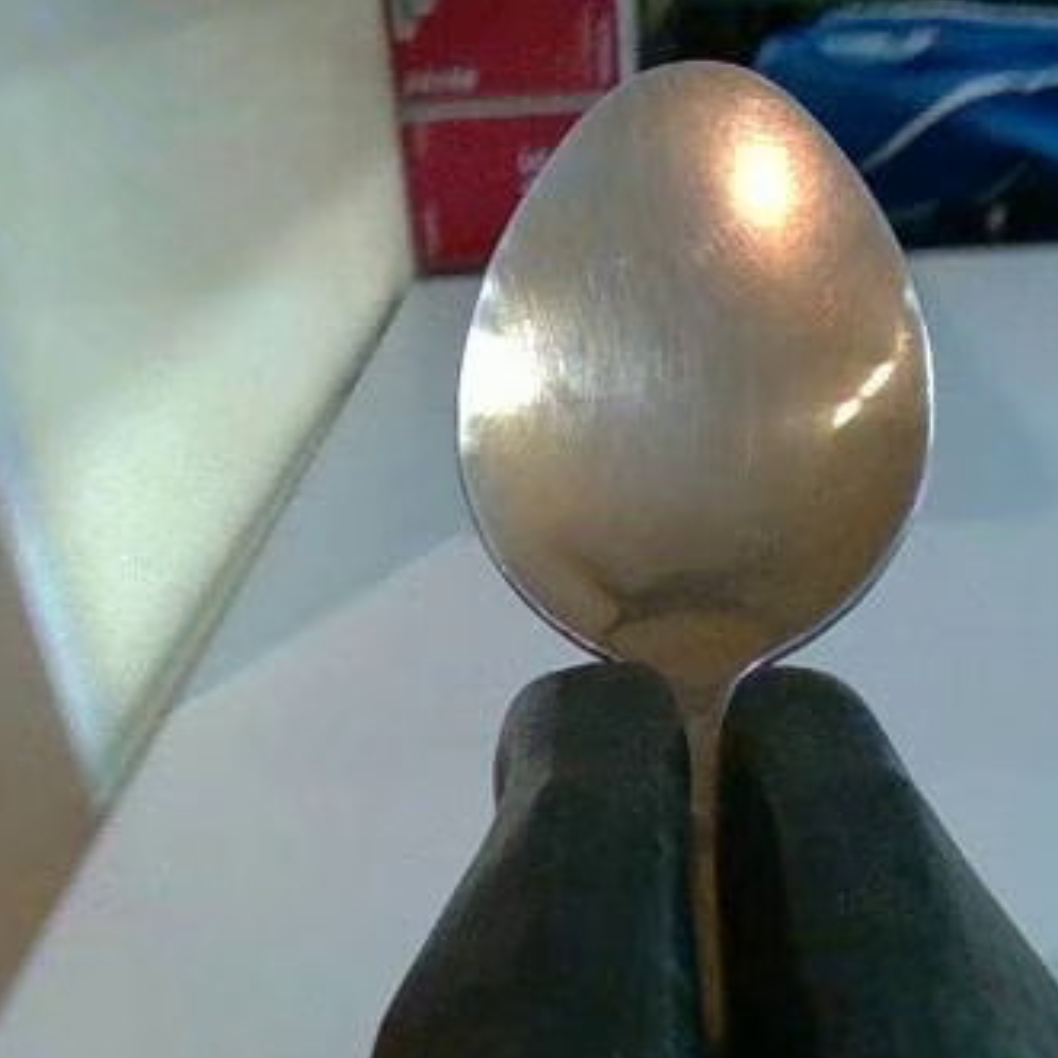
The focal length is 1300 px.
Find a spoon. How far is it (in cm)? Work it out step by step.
Position in the image: (692, 433)
Edges: (462, 461), (850, 600)
Size in the image = sqrt((850 - 462)**2 + (600 - 461)**2) = 412 px
Physical size ~ 3.8 cm
Distance = focal length * physical size / size in the image = 1300 * 3.8 / 412 = 12.0 cm
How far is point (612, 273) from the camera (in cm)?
12.2
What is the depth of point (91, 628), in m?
0.363
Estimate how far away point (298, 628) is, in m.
0.433
